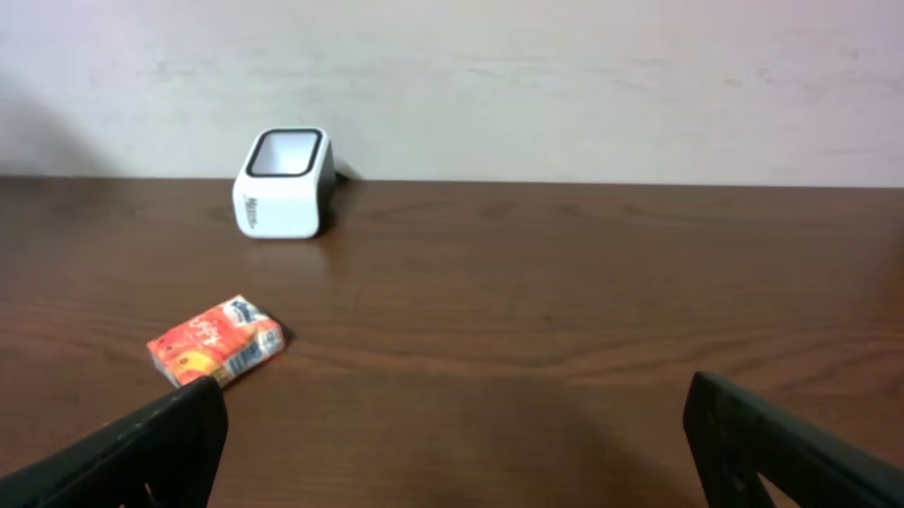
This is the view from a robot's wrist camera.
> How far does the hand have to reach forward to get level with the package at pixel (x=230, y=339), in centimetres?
18.9 centimetres
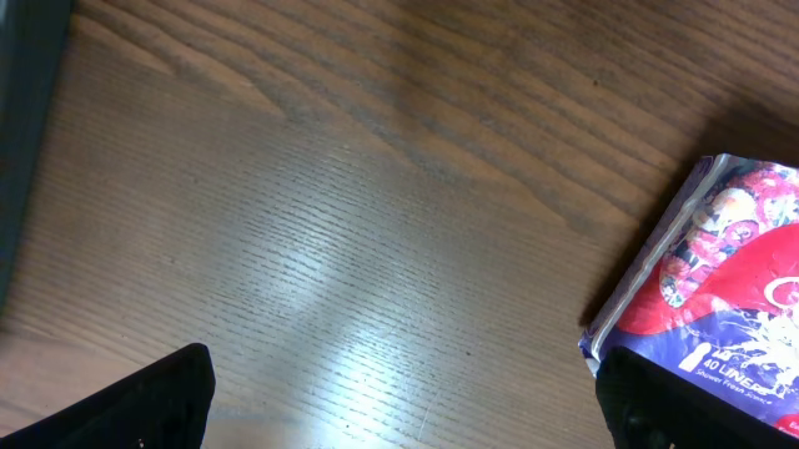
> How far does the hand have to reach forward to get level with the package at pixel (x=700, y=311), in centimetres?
7.2 centimetres
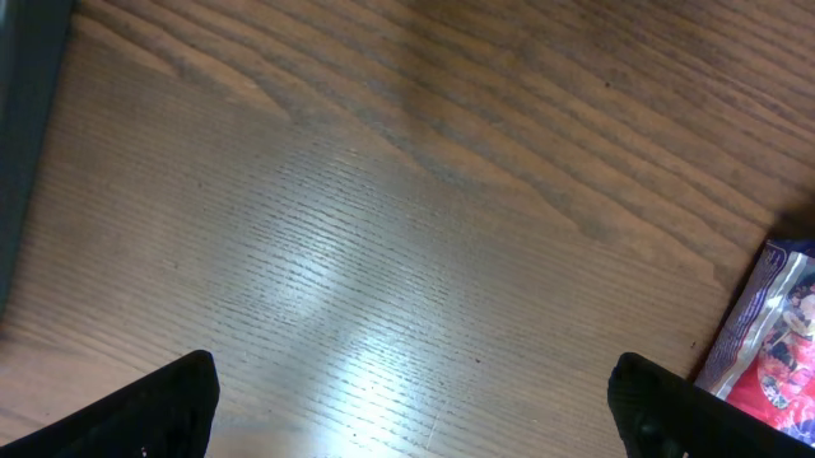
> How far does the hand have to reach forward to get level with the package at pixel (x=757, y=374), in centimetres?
8.9 centimetres
